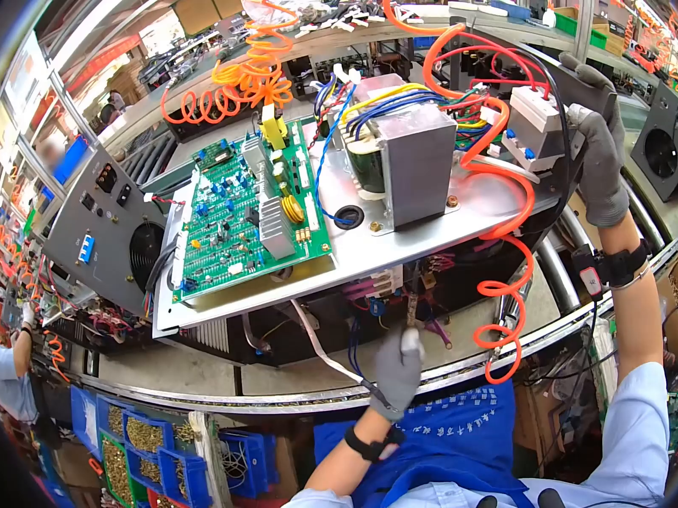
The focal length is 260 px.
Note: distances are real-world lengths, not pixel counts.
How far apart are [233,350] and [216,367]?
0.168 metres

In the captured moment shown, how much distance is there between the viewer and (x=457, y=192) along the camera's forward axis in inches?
9.83

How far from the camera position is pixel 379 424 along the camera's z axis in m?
0.296

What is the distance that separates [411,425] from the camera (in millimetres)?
452

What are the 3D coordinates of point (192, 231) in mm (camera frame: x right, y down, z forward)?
(-175, -25, 274)

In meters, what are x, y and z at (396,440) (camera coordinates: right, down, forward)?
(0.085, 0.300, 0.331)

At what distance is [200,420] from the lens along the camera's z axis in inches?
16.66

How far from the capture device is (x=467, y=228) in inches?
8.93

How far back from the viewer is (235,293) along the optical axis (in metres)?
0.247

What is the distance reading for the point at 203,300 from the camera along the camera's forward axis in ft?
0.819

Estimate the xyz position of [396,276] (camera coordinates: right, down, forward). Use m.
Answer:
(0.080, 0.032, 0.356)

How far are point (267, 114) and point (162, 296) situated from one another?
25.8 cm

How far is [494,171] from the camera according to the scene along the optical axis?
23.0cm

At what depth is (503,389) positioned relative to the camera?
442 mm

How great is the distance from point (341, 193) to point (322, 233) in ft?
0.343
